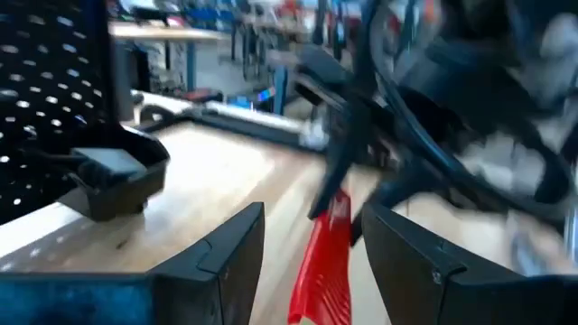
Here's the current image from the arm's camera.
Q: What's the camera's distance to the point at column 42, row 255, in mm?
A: 289mm
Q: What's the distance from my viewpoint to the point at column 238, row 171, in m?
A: 0.513m
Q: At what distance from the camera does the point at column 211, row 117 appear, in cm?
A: 70.4cm
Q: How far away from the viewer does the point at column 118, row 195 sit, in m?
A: 0.283m
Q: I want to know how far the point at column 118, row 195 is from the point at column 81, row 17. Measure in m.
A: 0.189m
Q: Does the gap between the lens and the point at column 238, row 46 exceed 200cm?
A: Yes
